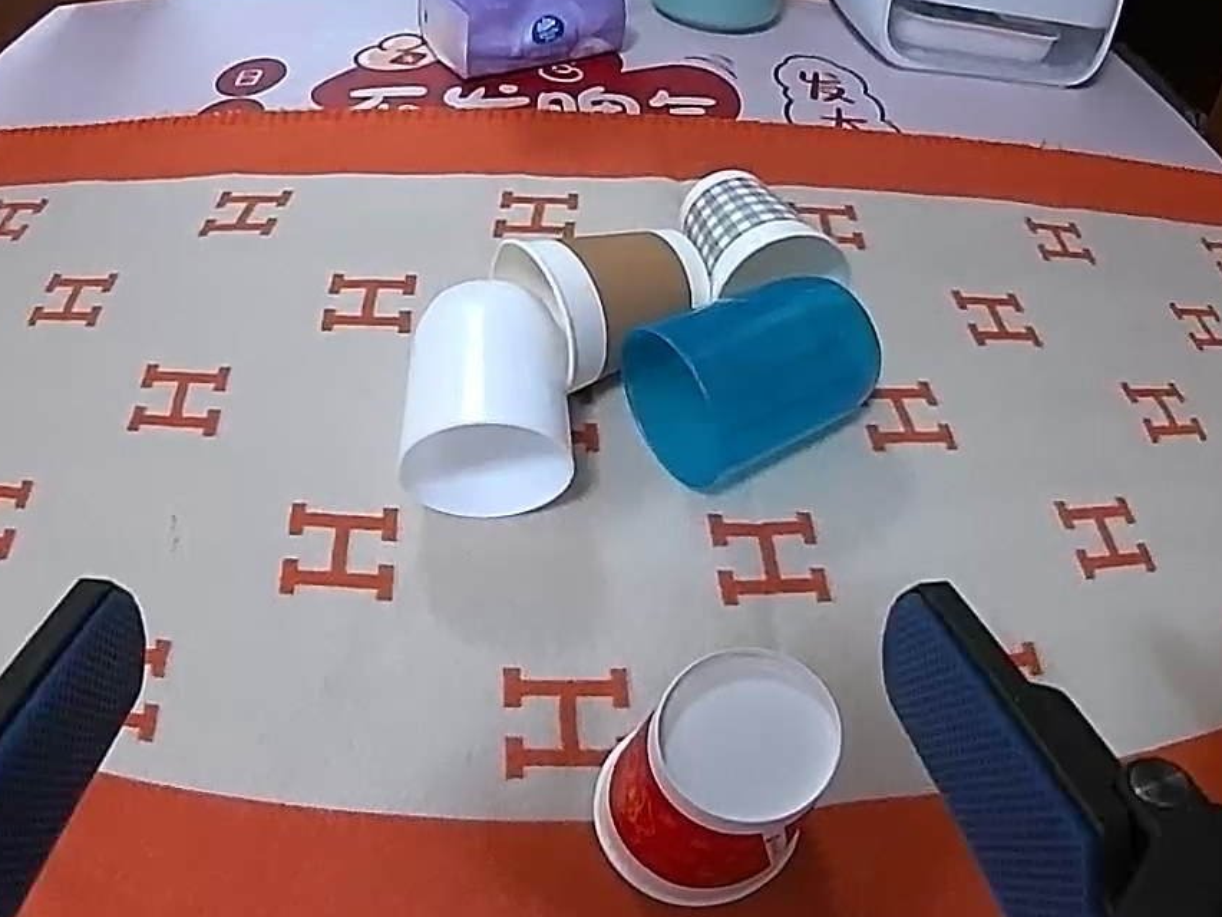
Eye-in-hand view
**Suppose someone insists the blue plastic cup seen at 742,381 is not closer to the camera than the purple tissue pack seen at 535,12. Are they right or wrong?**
wrong

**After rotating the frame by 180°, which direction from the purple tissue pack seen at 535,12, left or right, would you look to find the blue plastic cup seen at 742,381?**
left

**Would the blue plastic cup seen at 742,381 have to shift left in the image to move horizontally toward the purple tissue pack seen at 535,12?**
yes

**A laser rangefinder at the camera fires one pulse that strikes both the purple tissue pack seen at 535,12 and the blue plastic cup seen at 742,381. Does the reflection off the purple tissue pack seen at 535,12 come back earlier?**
no

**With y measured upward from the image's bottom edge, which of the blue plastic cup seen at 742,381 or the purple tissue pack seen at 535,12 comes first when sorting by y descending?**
the purple tissue pack

